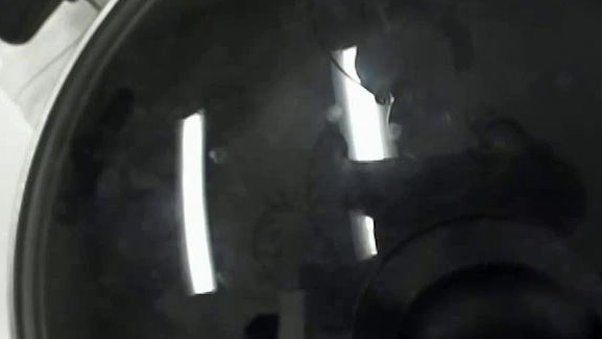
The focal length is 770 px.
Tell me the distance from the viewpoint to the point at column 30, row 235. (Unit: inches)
~8.3 in
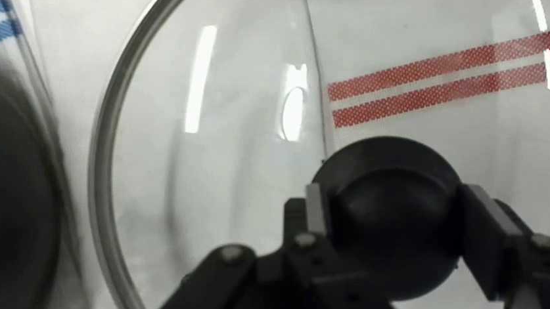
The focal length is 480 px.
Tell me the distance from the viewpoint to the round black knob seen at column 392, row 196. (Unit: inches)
~6.0 in
